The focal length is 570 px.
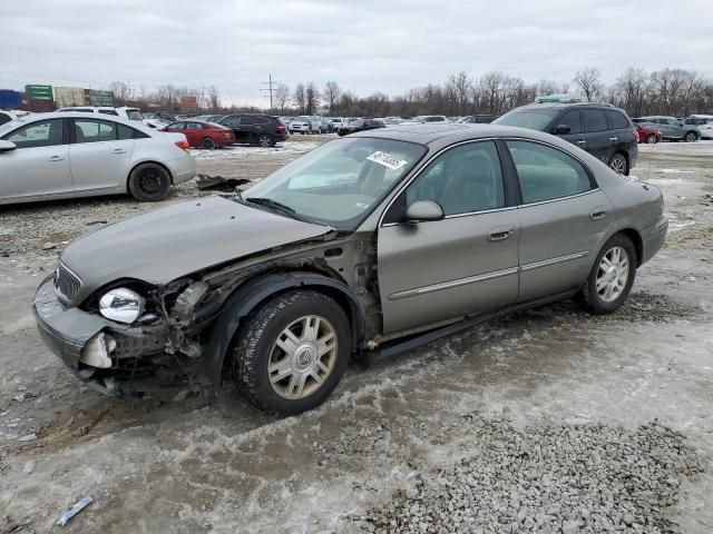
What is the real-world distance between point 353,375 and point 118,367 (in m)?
1.50

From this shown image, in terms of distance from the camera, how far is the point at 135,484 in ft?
8.67

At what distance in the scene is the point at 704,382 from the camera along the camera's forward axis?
363cm

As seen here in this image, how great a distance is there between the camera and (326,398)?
10.9ft

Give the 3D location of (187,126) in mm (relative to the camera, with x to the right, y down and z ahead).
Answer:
(-7300, -6095, 24516)

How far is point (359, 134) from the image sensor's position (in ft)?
14.5

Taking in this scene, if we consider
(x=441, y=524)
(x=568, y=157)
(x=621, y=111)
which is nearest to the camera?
(x=441, y=524)

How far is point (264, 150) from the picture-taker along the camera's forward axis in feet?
78.4

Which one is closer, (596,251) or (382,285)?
(382,285)

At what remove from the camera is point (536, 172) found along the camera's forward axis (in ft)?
13.6

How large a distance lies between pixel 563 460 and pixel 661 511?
473 millimetres

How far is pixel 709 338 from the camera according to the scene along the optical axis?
432 centimetres

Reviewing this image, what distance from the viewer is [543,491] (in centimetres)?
261

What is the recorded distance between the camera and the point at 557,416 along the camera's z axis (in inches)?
127

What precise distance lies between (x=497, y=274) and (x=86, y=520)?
2.76 m

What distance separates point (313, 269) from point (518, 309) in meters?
1.76

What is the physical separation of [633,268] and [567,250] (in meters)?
0.99

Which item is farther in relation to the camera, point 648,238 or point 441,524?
point 648,238

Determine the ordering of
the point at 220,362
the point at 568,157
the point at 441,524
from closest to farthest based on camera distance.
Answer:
the point at 441,524
the point at 220,362
the point at 568,157

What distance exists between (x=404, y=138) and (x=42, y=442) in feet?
9.35

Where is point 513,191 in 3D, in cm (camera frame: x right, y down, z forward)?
(109, -52, 396)

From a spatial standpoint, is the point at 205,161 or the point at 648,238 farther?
the point at 205,161

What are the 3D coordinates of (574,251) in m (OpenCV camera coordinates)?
(1.65, -0.11, 4.29)
